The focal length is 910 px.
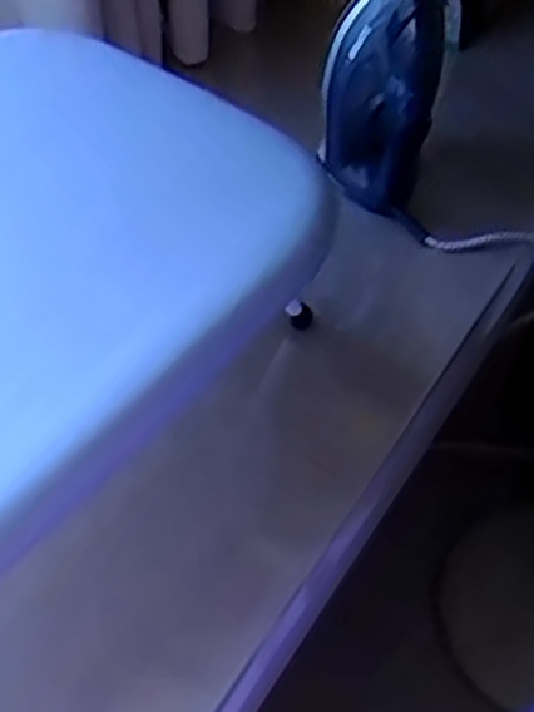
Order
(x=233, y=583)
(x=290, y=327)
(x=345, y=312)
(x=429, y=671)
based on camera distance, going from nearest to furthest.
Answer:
1. (x=233, y=583)
2. (x=290, y=327)
3. (x=345, y=312)
4. (x=429, y=671)

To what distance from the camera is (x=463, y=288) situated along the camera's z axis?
0.845m

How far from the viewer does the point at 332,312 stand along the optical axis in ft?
3.027

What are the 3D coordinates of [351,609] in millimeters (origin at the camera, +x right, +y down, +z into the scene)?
(128, 383, 1346)

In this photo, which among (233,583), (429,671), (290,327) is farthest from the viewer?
(429,671)

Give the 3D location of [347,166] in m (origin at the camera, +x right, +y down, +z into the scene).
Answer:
(0.078, -0.181, 0.873)

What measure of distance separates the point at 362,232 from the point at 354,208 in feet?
0.091

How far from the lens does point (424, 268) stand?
2.810 feet

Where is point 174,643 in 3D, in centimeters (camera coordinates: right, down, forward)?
(-7.1, 22.4, 69.9)

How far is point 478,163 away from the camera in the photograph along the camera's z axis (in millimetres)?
1048

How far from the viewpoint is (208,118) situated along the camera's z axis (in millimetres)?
655

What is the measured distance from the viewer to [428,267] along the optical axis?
0.854 meters

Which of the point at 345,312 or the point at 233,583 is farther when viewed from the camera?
the point at 345,312

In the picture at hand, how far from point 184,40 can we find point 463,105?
1.024ft

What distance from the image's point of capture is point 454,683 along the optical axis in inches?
52.22

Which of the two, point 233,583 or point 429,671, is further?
point 429,671

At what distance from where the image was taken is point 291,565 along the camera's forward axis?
2.279 ft

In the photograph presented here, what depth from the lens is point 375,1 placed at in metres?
0.738

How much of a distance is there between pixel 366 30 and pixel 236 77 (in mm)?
337

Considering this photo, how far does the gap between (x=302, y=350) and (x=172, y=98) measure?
0.784 feet

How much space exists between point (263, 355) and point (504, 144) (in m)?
0.455

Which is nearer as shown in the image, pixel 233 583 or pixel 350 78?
pixel 233 583

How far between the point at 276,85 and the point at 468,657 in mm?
846
